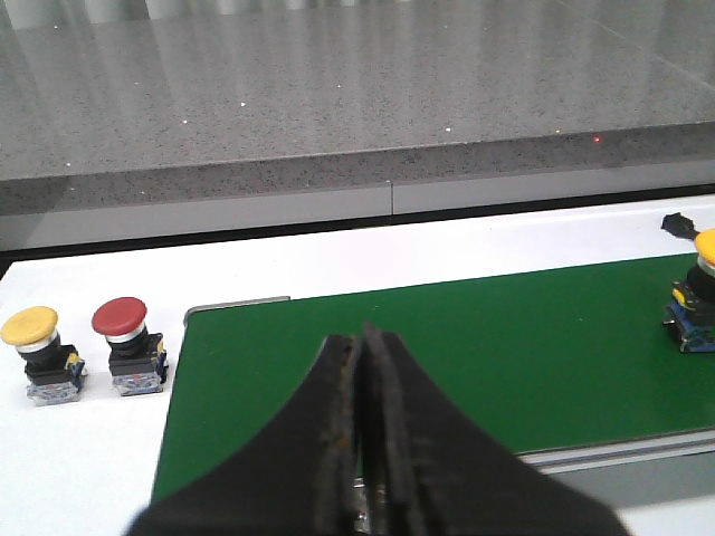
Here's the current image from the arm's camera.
[request] Give me the depth of the surface at (396, 329). Use cm. Leave out the unit.
[reply] 38.5
[request] How much deeper does the surface at (226, 210) sit in the image than the surface at (86, 447)? Use cm. Leave out the unit.
[reply] 19.0
[request] From the surface at (307, 101), how far is the surface at (578, 116)? Use cm. Leave out the unit.
[reply] 31.1
[request] Compute the depth of the surface at (578, 116) in camera coordinates. Use cm. Leave out the unit.
[reply] 59.2
[request] how far away is the surface at (256, 325) from the camera in this shot
Use cm. Leave out the unit.
[reply] 39.7
[request] Estimate the camera's range to the surface at (307, 101). Use cm. Leave out the unit.
[reply] 67.2
[request] Guess how far the surface at (286, 116) is from the lens. Use cm. Leave out the unit.
[reply] 63.4
[request] If you stretched a string from the surface at (86, 447) straight to the surface at (396, 329), how long would it be? Use cm. Leave out the unit.
[reply] 24.1
